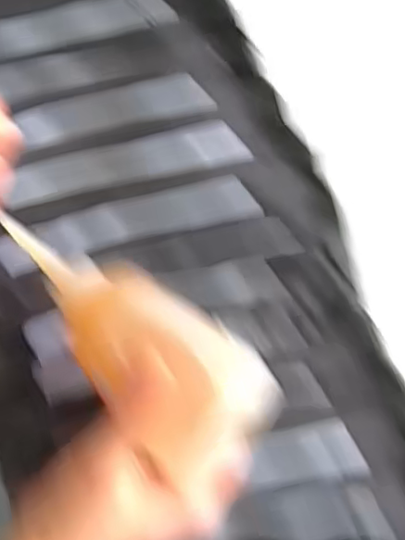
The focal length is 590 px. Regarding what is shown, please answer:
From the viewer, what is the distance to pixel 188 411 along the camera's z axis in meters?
0.29

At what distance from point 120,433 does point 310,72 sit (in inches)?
20.97

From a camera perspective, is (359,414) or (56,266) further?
(359,414)

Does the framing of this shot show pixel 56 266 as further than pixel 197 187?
No

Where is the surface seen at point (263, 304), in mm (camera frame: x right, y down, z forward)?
(37, 19, 385)

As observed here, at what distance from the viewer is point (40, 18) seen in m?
0.37

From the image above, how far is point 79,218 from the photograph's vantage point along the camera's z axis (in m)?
0.37

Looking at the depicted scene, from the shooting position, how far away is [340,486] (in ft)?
1.27

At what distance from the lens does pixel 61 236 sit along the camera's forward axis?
370mm

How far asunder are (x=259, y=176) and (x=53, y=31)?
0.17 m

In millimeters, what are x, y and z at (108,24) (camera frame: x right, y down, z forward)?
(-62, -165, 376)

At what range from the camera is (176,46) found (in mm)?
368

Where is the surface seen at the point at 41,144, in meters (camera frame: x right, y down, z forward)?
(-0.105, -0.081, 0.373)

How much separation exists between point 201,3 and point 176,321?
0.672 feet

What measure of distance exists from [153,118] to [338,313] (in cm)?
16.7

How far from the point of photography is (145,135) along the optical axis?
37.5 cm

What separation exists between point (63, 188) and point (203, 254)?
0.10 metres

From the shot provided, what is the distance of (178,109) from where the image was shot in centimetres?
37.4

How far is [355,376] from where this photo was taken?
38.7 centimetres

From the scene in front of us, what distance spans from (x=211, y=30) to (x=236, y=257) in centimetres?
14.6
